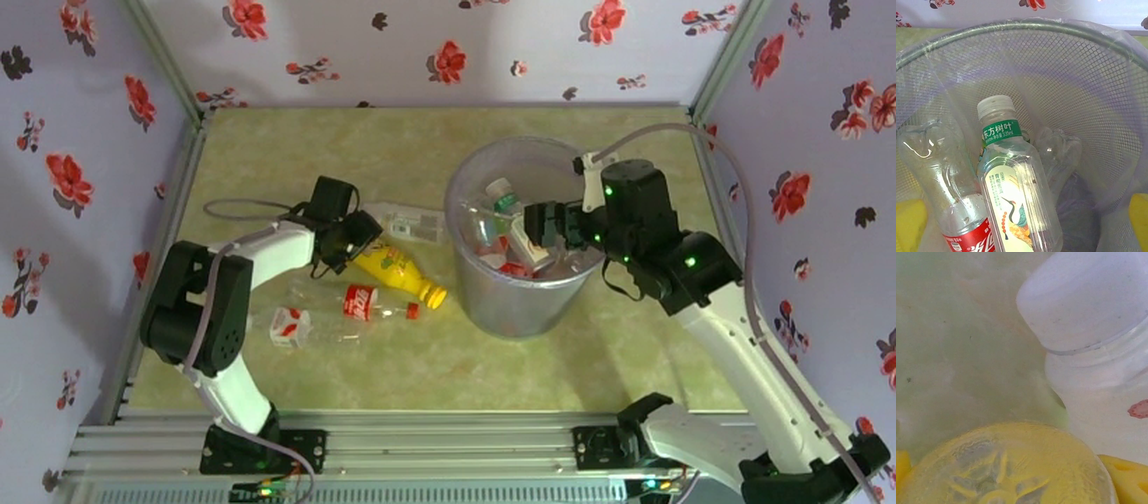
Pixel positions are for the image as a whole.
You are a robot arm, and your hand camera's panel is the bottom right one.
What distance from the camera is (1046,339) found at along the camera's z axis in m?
0.081

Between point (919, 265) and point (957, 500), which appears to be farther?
point (919, 265)

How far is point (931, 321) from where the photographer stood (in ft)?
0.301

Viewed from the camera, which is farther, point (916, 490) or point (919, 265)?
point (919, 265)

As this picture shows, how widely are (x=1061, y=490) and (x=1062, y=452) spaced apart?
0.011 metres

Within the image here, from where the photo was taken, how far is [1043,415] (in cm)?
12.9

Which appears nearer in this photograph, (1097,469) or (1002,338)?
(1097,469)

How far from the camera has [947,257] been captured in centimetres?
9.0

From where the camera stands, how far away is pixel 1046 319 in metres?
0.075

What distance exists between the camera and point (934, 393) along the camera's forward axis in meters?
0.098

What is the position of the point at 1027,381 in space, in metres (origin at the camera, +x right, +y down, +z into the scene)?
(0.002, 0.002, 0.120)

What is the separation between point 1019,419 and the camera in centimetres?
12.2

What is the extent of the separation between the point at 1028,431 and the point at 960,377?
4.0cm

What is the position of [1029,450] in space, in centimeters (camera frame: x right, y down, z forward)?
(0.2, 2.0, 7.3)

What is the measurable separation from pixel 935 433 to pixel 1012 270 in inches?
2.90

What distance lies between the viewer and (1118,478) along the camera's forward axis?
76mm
